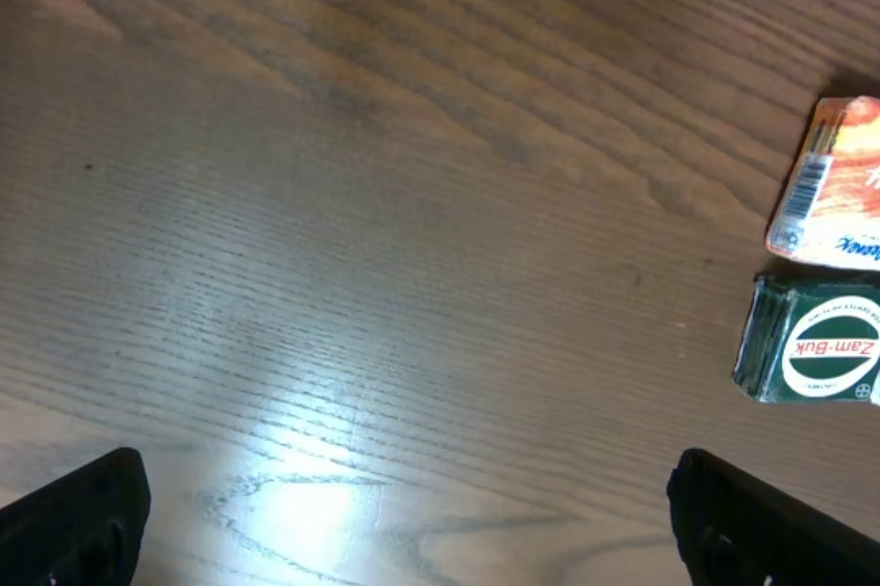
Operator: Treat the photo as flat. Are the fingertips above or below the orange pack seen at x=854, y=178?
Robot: Below.
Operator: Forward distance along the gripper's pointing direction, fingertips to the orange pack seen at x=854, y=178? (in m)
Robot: ~0.16 meters.
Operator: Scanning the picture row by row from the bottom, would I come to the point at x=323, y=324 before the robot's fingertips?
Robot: No.
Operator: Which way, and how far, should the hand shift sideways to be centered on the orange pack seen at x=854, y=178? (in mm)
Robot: Right: 201 millimeters.
